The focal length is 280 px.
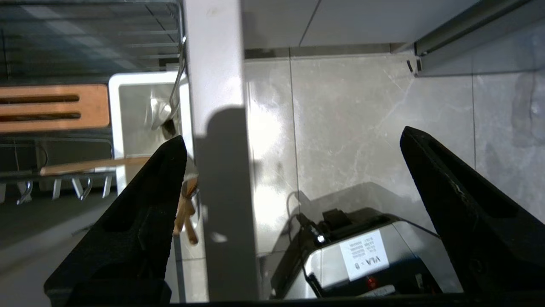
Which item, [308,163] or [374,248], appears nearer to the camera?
[374,248]

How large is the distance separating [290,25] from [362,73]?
0.345 metres

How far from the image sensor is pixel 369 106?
87.1 cm

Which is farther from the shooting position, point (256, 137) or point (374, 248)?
point (256, 137)

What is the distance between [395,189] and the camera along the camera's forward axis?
2.932 ft

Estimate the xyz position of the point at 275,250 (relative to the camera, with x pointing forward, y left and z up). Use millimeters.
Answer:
(907, -19, -298)

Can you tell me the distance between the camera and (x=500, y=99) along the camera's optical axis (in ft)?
2.921

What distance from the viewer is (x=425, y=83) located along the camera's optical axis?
34.39 inches

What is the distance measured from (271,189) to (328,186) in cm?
18.4

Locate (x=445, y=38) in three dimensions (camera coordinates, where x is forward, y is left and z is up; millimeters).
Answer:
(718, -468, 324)

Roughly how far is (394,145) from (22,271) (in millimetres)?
904

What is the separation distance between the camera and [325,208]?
0.888 meters

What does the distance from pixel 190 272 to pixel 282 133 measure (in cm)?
53.8

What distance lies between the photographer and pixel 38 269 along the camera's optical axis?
12.55 inches

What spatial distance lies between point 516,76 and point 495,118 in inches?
5.99

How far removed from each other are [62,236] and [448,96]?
1.044m

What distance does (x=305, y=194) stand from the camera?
882mm

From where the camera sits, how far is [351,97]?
2.844 feet

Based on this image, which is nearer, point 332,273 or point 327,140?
point 332,273

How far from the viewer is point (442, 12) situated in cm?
60.7

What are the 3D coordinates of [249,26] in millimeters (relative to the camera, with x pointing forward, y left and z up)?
(615, 45, 299)
